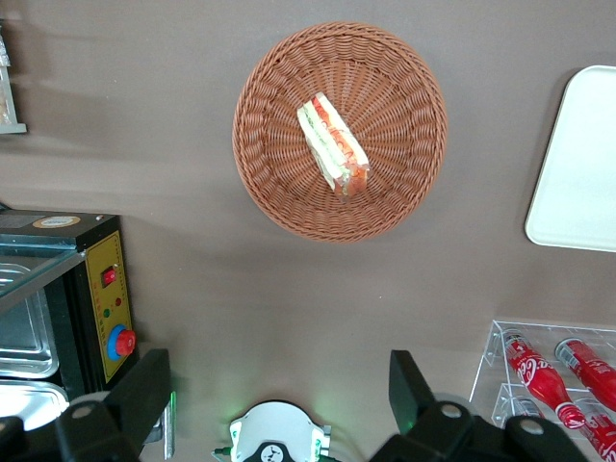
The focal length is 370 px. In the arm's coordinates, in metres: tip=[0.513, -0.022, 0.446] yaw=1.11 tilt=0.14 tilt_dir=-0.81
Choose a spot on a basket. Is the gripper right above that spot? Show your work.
Basket: pixel (280, 192)
Going straight down, the gripper lands at: (314, 186)
Offset right in the image ≈ -0.052 m
Offset up in the image ≈ -0.007 m
Image right, in the arm's axes = (cos(yaw), sin(yaw)) = (cos(1.11), sin(1.11)) = (0.445, 0.896)
Image up, in the arm's axes = (-sin(yaw), cos(yaw)) = (-0.896, 0.445)
Move = offset right · image right + offset up · image up = -0.052 · (0.445, 0.896) + (-0.007) · (-0.896, 0.445) = (-0.017, -0.050) m
New position = tip + move = (0.513, -0.022) + (-0.017, -0.050) = (0.496, -0.072) m
Distance to move = √((-0.017)² + (-0.050)²) = 0.053 m
Lined up (within 0.02 m)? 0.053 ≥ 0.02, so no
